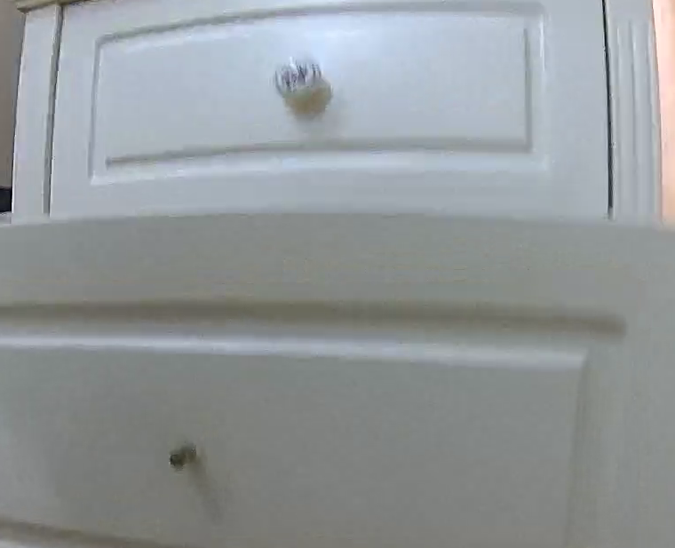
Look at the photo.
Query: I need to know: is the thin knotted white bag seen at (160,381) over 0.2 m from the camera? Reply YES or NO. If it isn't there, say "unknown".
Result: unknown
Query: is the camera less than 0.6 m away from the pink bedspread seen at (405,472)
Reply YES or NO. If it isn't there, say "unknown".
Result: unknown
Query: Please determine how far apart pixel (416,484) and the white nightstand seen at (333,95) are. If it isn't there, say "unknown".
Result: 0.278 m
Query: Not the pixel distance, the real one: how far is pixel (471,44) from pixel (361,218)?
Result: 0.236 m
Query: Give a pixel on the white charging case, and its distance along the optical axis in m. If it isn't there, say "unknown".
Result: unknown
